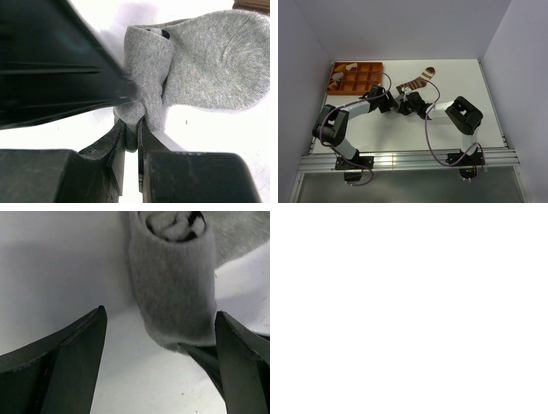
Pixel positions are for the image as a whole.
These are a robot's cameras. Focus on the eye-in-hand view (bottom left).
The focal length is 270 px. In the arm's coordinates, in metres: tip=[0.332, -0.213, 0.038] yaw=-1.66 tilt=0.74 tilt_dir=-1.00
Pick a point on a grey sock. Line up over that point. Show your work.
Grey sock: pixel (176, 275)
Spot straight below the gripper: (155, 310)
Offset right in the picture ≈ 0.005 m
Offset up in the picture ≈ 0.026 m
Picture right, in the arm's axes = (cos(yaw), sin(yaw)) = (cos(-1.66), sin(-1.66)) = (-0.089, -0.996)
Picture up, in the arm's axes = (-sin(yaw), cos(yaw)) = (0.996, -0.089)
Move = offset right * picture right + offset up * picture up = 0.005 * (-0.089, -0.996) + 0.026 * (0.996, -0.089) = (0.025, -0.007) m
Target = tip + move = (0.332, -0.213) + (0.025, -0.007) = (0.357, -0.220) m
Distance to move = sqrt(0.025^2 + (-0.007)^2) = 0.026 m
Lined up already (within 0.02 m)? 0.026 >= 0.02, so no
